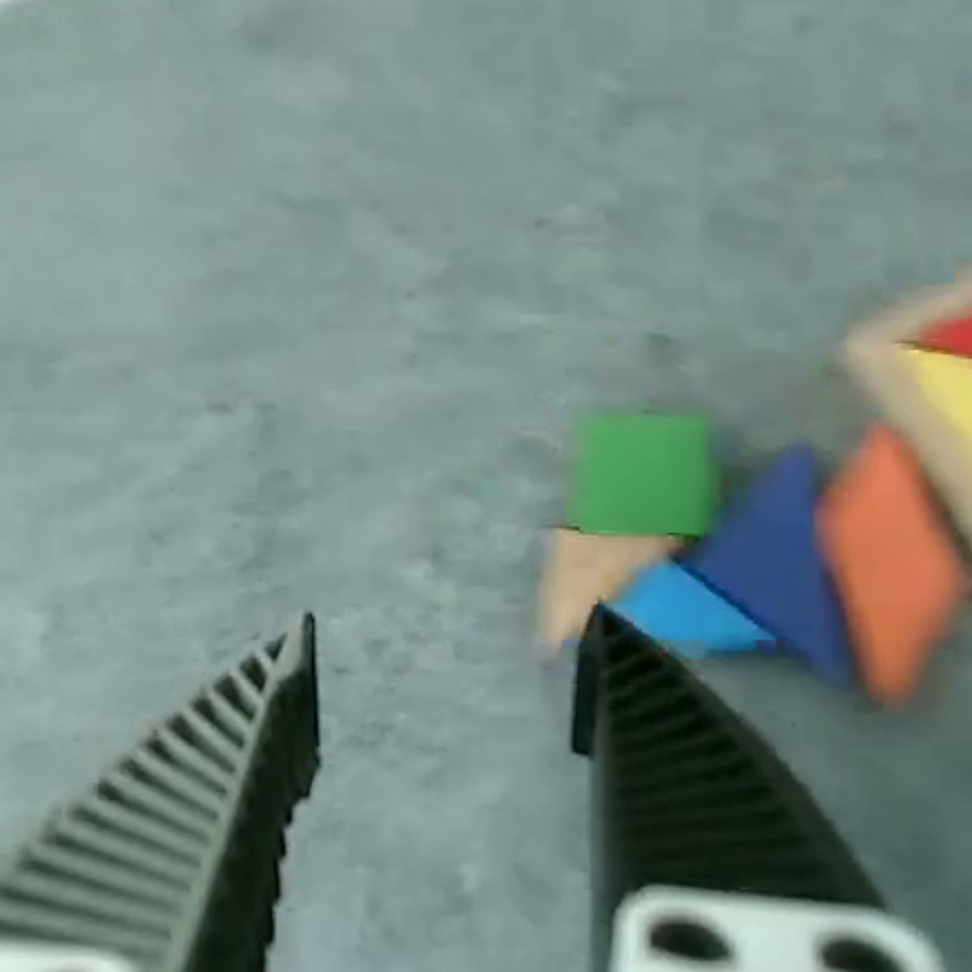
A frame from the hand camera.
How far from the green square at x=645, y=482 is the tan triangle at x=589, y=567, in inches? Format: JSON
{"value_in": 1}
